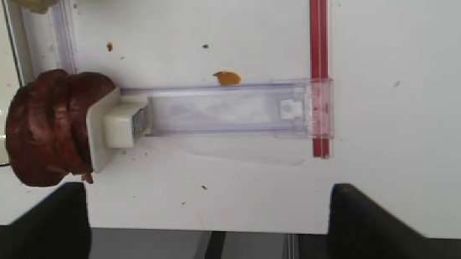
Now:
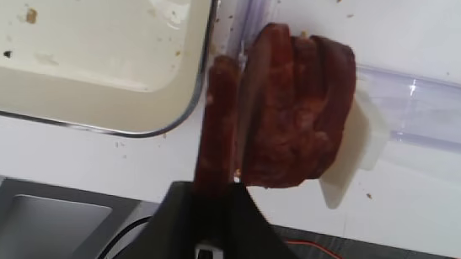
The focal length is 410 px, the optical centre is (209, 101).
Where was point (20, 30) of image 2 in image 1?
out of view
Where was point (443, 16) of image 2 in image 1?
[178, 43]
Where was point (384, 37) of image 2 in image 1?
[150, 65]
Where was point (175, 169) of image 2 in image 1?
hidden
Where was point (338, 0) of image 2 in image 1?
[109, 50]
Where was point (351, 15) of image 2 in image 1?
[122, 57]
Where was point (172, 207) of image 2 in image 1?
on the gripper
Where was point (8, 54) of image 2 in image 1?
out of view
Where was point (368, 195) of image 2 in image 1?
[202, 187]
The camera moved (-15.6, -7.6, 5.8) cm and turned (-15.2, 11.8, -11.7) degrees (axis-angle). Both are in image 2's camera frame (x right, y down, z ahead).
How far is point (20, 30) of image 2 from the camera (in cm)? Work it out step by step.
Same point in image 1: out of view, so can't triangulate
Estimated depth ≈ 18.6 cm
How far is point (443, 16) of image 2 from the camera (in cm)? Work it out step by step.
Same point in image 1: (178, 43)
Lens distortion: small
Without the rotation = (178, 43) rotated by (15.2, -11.8, 11.7) degrees = (111, -94)
Disparity in x = 111 - 443 = -332 px
Pixels from centre = 111 - 209 = -98 px
Depth = (focal length · move right - pixels from centre · move ahead) / disparity = (410 · (-15.6) - (-98) · 5.8) / (-332) = (-6396 - (-568.4)) / (-332) = -5827.6 / (-332) = 17.6 cm
